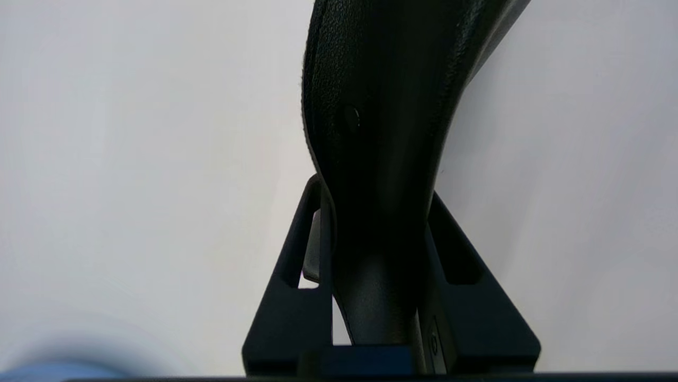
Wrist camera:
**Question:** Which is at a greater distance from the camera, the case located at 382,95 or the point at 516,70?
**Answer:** The point at 516,70 is further.

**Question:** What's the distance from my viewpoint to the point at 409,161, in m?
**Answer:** The camera is 0.080 m from the point at 409,161.

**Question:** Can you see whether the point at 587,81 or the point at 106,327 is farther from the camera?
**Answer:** The point at 106,327 is more distant.

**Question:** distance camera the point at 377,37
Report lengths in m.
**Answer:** Around 0.072 m.

